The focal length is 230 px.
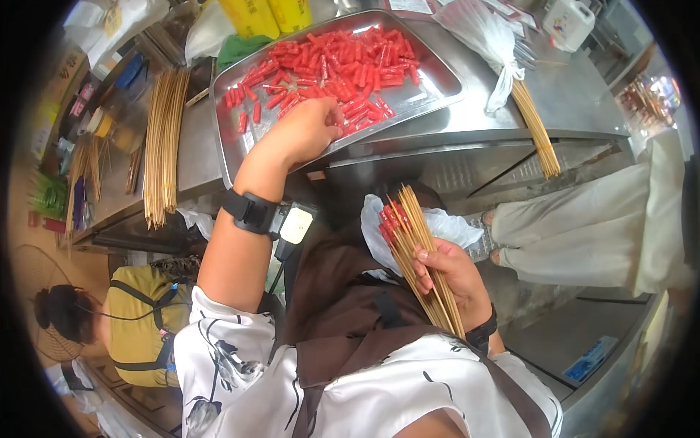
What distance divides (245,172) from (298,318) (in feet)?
0.988

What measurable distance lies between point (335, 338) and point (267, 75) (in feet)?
1.500

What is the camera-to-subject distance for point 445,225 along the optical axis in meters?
0.394

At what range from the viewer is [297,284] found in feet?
1.451

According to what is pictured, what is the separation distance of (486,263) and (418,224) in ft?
3.121

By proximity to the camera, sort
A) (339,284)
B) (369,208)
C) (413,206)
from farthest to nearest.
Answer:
(369,208) → (339,284) → (413,206)

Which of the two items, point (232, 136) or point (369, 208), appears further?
point (369, 208)

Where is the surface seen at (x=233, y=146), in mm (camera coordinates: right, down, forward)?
(-187, -113, 314)

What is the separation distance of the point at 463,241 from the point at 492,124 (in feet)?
0.747

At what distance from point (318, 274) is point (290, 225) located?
0.728 ft

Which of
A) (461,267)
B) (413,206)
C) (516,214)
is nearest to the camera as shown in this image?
(461,267)

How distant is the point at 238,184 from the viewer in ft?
0.695

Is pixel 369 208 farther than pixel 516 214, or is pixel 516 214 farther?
pixel 516 214

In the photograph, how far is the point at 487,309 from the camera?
0.276 metres

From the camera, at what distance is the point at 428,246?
0.995 ft

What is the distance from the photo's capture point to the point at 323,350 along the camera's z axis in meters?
0.221

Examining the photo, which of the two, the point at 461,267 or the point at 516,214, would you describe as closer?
the point at 461,267

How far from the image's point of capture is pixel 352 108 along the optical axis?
0.314 meters

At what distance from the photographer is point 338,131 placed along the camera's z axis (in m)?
0.294

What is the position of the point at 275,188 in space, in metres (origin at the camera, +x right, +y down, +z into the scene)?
(-0.075, -0.030, 0.217)

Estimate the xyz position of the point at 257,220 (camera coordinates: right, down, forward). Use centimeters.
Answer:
(-9.2, 0.1, 21.3)

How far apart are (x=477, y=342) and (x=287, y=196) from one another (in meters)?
0.511

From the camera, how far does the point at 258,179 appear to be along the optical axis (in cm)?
20.7
